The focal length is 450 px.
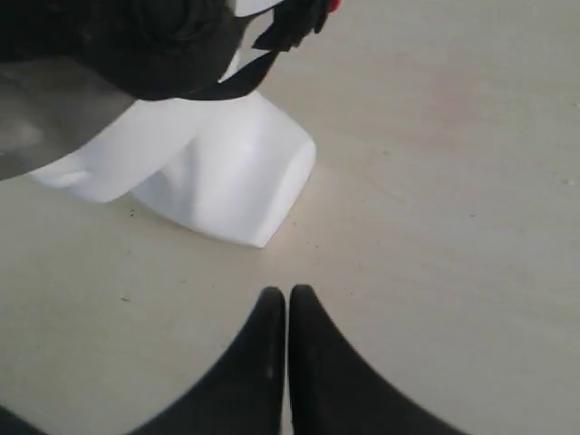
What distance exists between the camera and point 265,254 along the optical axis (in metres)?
0.43

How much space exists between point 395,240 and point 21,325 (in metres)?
0.37

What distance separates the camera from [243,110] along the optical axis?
1.219 feet

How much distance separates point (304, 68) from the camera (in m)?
0.52

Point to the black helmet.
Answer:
(127,41)

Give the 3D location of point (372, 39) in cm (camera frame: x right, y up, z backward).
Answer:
(9.7, 18.5, -52.6)

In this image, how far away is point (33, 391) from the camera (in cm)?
41.0

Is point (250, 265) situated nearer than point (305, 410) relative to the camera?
No

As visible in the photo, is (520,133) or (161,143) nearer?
(161,143)

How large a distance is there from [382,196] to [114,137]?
0.28 meters

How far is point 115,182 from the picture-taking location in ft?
0.86

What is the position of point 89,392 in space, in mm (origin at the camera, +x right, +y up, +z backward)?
(-178, -174, -402)

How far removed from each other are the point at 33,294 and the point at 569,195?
52.0 cm

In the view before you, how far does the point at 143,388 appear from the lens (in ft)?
1.30

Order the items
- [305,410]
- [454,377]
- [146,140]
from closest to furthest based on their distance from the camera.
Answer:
[305,410]
[146,140]
[454,377]

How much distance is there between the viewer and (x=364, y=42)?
20.70 inches

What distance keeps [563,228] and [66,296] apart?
1.536 ft

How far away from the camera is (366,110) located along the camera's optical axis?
485 mm
